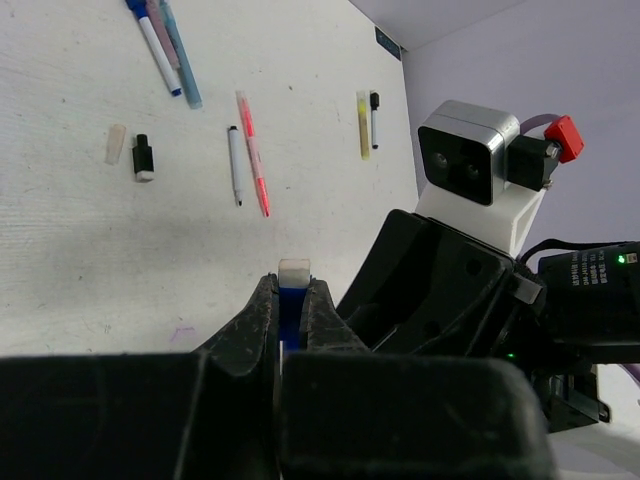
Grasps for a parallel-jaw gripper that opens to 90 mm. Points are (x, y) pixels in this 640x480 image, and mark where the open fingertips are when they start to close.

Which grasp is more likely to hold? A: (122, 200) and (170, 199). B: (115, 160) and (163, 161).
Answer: B

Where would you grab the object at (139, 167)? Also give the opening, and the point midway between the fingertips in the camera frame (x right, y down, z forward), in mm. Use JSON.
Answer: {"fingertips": [[120, 157], [158, 160]], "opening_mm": 35, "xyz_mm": [-151, -74, 344]}

